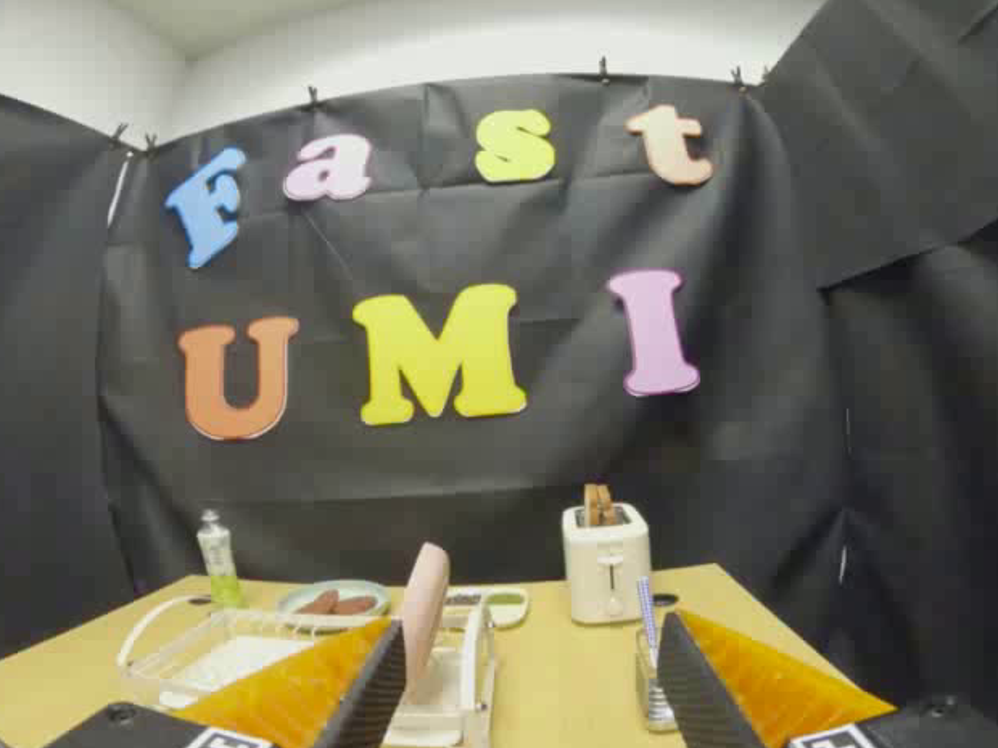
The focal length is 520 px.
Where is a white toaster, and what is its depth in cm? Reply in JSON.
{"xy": [602, 547], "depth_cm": 70.6}
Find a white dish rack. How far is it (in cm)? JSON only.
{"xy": [243, 639], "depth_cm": 60.6}
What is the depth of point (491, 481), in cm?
105.6
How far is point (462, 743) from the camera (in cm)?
39.5
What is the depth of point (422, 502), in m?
1.05
